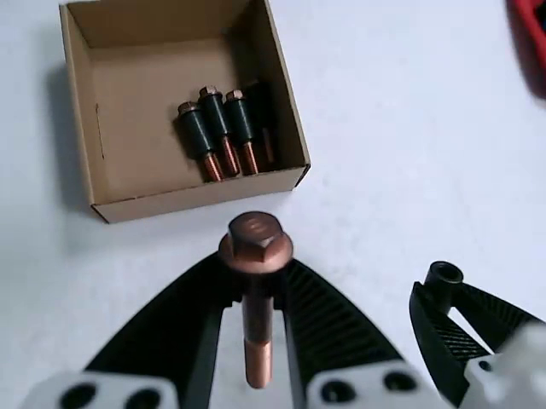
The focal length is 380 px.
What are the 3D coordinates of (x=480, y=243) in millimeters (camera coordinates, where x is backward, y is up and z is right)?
(-337, -35, 181)

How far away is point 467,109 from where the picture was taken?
0.378 m

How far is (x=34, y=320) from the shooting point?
270 millimetres

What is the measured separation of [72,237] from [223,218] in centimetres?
11.4

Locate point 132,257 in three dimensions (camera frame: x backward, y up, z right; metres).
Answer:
(-0.292, -0.041, -0.107)

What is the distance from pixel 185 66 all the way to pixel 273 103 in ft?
0.286

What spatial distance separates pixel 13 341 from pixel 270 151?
0.235 meters

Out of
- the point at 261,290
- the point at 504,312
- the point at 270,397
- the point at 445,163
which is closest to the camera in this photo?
the point at 261,290

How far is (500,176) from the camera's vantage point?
36.1cm

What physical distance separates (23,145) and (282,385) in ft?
0.896

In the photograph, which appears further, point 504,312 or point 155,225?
point 155,225

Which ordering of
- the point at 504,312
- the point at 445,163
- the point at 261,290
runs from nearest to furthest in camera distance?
the point at 261,290 < the point at 504,312 < the point at 445,163

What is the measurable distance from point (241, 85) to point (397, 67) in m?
0.156

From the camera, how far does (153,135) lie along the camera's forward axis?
32.4 cm

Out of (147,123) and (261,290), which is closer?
(261,290)

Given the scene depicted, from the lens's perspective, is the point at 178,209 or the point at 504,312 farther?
the point at 178,209

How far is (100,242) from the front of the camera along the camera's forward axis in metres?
0.293

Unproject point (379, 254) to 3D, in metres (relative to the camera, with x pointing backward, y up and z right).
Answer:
(-0.319, -0.042, 0.088)

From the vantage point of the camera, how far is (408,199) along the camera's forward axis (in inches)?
13.35

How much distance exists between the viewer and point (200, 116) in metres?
0.318

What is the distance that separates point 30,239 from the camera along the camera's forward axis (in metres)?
0.287

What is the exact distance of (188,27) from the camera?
1.108ft

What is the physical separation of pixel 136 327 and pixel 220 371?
0.657ft
